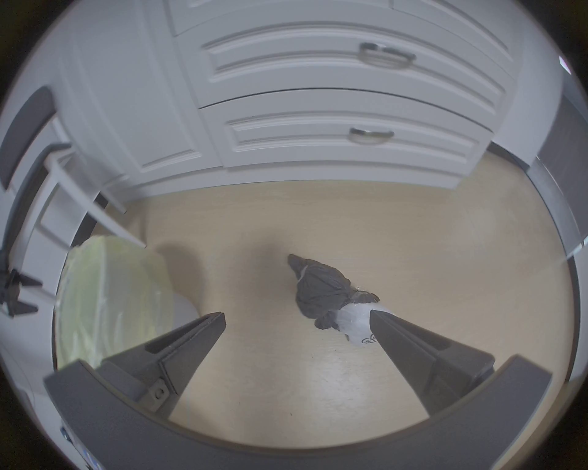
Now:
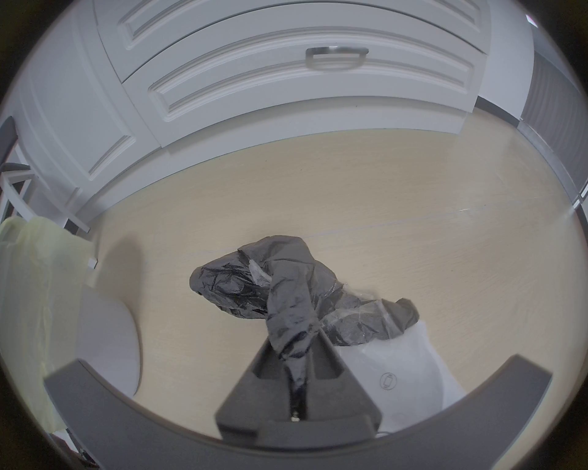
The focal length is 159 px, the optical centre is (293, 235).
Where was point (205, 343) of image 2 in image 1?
[264, 312]
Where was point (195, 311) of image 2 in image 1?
[258, 294]
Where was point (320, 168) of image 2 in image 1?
[342, 213]
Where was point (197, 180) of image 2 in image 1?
[251, 200]
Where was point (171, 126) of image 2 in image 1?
[237, 155]
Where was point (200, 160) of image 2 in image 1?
[252, 181]
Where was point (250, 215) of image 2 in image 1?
[296, 239]
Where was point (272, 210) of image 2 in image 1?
[310, 238]
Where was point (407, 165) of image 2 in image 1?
[399, 218]
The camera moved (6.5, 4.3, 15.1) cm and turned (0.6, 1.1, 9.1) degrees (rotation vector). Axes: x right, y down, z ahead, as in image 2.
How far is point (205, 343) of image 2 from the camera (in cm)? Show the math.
Match in image 1: (264, 312)
Lens distortion: too large to triangulate
Depth by eye: about 14.8 cm
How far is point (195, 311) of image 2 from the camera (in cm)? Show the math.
Match in image 1: (258, 294)
Lens distortion: too large to triangulate
Depth by eye: about 16.9 cm
